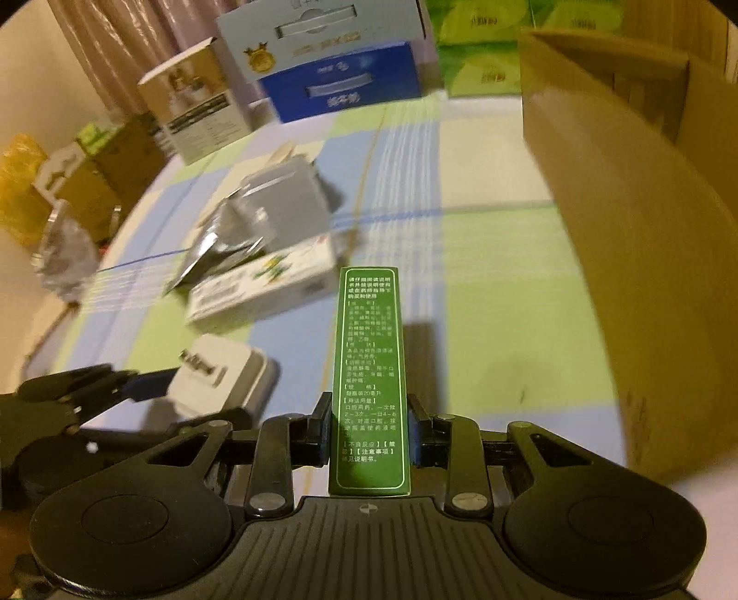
Question: Distance of the open cardboard box at pixel (x=646, y=231) from the lens in millimeters? Digits only.
Answer: 105

Question: Is the spot at pixel (x=610, y=103) in front of the spot at pixel (x=323, y=313), as seen from the camera? Return a boolean.
Answer: true

Question: Taking depth into account, what's the distance between the green medicine box at pixel (x=370, y=369) and the spot at pixel (x=88, y=278) in millimeters? Digits only.
Answer: 1142

Question: So how far away from us is the green medicine box at pixel (x=370, y=369) in this picture in millimeters? Digits only.
Answer: 118

Question: the depth at the spot at pixel (x=88, y=278) in millimeters? Digits only.
Answer: 826

